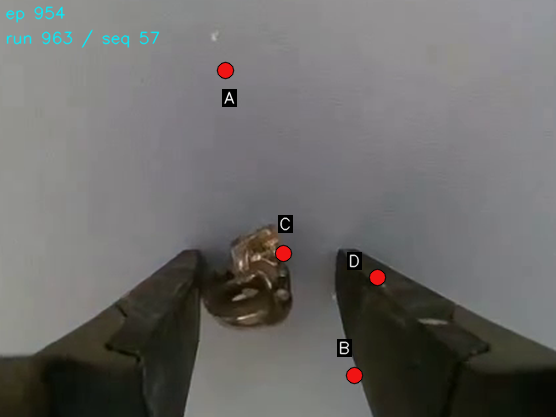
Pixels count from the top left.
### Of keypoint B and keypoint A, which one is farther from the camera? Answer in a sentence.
When keypoint A and keypoint B are compared by camera distance, the farther is keypoint B.

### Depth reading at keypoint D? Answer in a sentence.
In camera coordinates, keypoint D has a depth of 8.8 cm.

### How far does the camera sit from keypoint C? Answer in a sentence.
The picture puts keypoint C at a depth of 10.3 cm.

